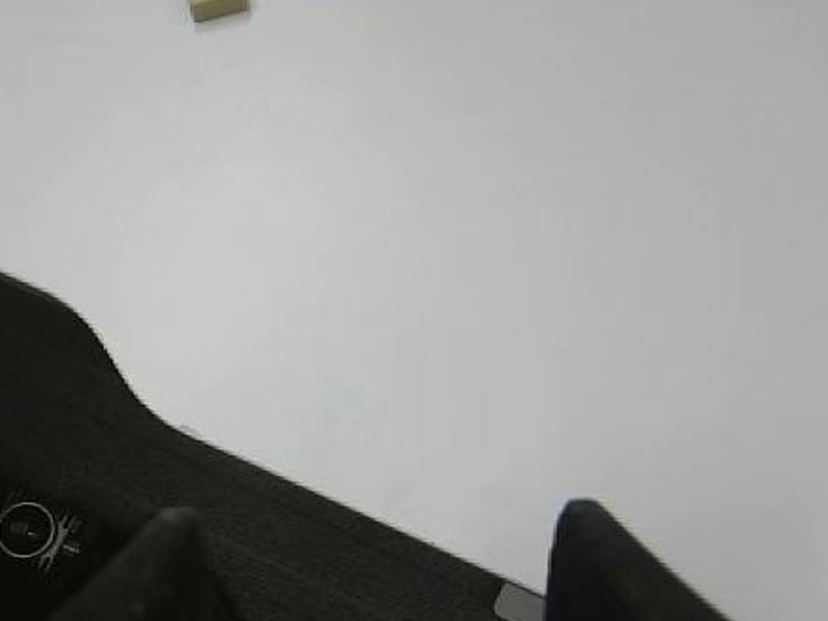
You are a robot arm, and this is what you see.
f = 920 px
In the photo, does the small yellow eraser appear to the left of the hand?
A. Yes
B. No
A
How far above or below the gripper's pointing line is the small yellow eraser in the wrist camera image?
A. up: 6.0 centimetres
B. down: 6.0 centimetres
A
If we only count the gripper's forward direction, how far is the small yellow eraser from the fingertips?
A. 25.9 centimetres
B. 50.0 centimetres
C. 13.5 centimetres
A
